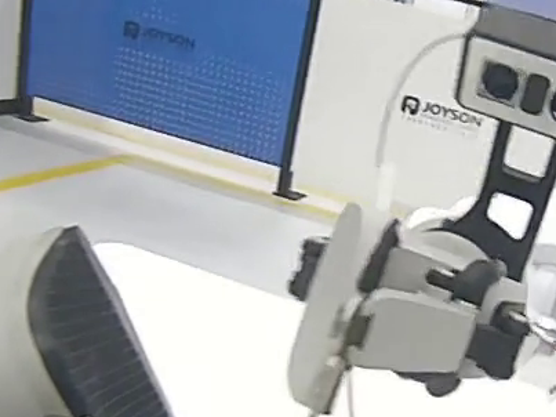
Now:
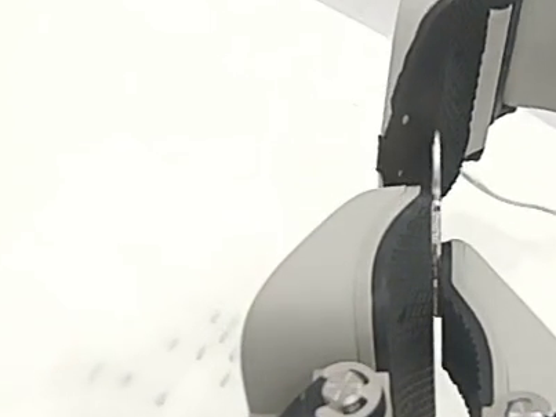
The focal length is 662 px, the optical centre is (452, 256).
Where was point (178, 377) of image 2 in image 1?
out of view
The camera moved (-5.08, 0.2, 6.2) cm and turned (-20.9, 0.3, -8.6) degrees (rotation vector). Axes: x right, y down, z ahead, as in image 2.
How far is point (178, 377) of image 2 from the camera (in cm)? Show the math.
Match in image 1: out of view, so can't triangulate
Estimated depth ≈ 30.6 cm
